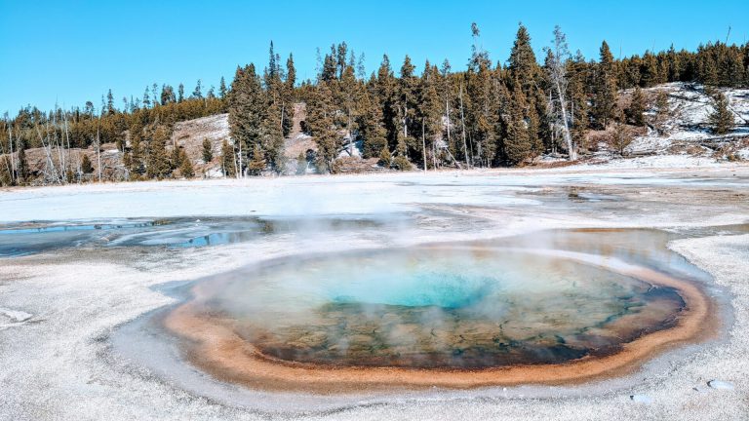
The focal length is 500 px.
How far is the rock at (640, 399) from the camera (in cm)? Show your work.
Opposite edges: (629, 398), (651, 400)
Actual span ≈ 17.4 cm
Apparent span = √((651 − 629)² + (400 − 398)²) = 22 px
Distance = focal length × actual span / apparent span = 500 × 17.4 / 22 = 395.5 cm
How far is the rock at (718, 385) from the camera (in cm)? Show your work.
Opposite edges: (707, 383), (734, 387)
Actual span ≈ 22.6 cm
Apparent span = √((734 − 707)² + (387 − 383)²) = 27 px
Distance = focal length × actual span / apparent span = 500 × 22.6 / 27 = 418.5 cm
